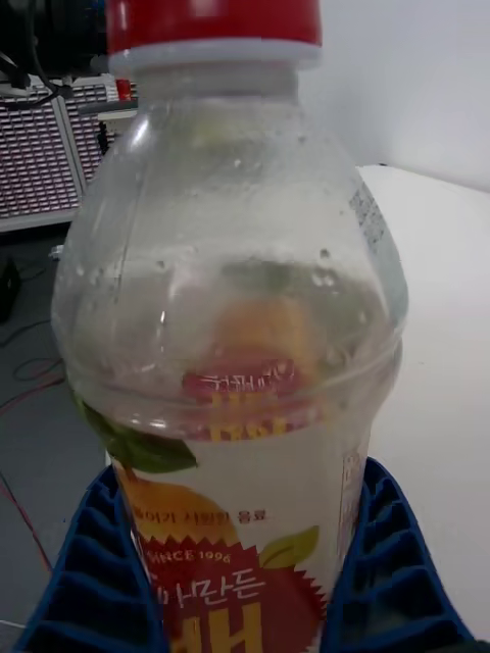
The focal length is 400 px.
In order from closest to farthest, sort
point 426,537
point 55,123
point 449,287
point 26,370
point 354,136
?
point 426,537 → point 449,287 → point 354,136 → point 26,370 → point 55,123

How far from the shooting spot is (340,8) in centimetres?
89.1

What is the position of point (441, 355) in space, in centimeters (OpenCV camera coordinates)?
(14.6, 1.9, 29.0)

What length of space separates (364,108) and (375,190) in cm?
32.6

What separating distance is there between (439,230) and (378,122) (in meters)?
0.48

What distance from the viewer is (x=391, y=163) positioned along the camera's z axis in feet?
2.78

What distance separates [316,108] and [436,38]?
0.46m

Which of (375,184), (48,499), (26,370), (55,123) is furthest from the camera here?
(55,123)

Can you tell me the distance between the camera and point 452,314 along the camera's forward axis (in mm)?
335

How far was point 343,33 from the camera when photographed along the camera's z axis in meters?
0.90

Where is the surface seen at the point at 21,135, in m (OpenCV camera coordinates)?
(-1.344, -1.195, 2.435)

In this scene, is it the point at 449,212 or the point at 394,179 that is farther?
the point at 394,179

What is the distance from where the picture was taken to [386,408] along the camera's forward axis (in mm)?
250

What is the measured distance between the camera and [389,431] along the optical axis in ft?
0.77

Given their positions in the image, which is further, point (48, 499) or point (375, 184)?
point (48, 499)

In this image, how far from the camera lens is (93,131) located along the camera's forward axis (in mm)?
2477

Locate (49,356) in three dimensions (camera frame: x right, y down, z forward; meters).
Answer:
(-0.855, 0.122, 1.786)

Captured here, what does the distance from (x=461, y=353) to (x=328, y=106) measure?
0.96 metres

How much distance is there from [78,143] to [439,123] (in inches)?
94.44

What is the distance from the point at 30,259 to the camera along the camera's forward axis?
106.47 inches

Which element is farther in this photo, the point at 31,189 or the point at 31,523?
the point at 31,189

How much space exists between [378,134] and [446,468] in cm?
84.7

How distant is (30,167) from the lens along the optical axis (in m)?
2.54
